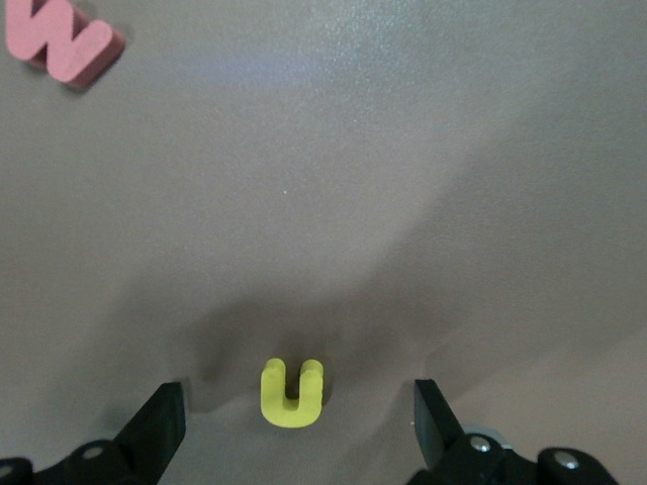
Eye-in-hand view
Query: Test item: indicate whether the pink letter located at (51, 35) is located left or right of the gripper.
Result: Left.
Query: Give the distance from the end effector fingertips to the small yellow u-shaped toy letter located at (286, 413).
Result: 0.018m.
